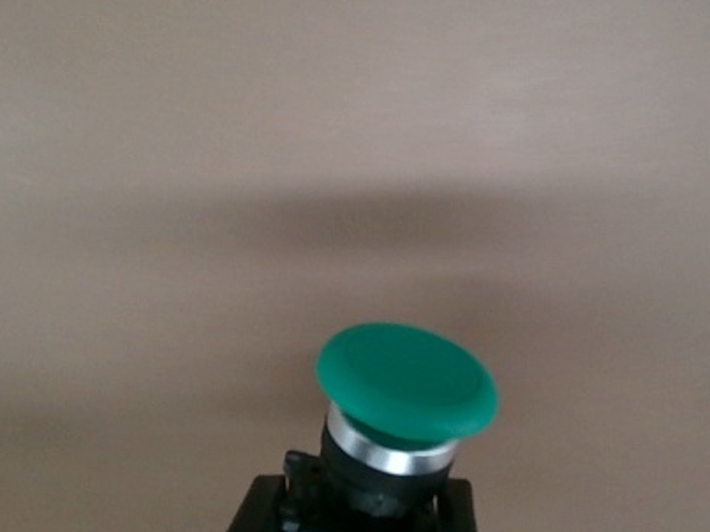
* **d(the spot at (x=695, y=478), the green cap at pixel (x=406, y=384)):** 25.9 centimetres
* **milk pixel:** Not in this picture
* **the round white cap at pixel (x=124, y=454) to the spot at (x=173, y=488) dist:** Can't see any round white cap
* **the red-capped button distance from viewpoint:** Not in view
